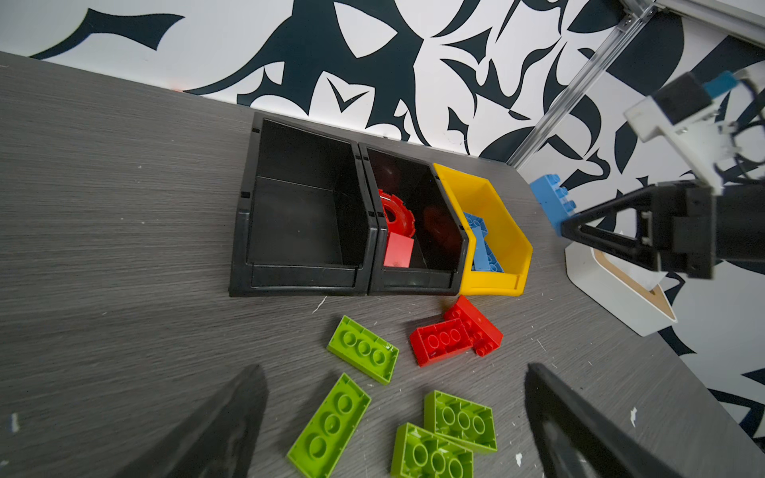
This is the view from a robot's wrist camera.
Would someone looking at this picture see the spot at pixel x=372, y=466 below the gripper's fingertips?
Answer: Yes.
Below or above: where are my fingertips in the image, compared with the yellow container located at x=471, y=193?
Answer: In the image, the fingertips are below the yellow container located at x=471, y=193.
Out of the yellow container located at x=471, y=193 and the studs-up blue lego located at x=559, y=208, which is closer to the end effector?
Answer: The studs-up blue lego sits closer.
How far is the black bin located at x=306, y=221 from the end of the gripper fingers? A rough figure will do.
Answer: The gap is 267 mm.
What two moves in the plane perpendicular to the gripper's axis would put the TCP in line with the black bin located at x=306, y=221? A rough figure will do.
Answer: Shift 103 mm left and 54 mm down.
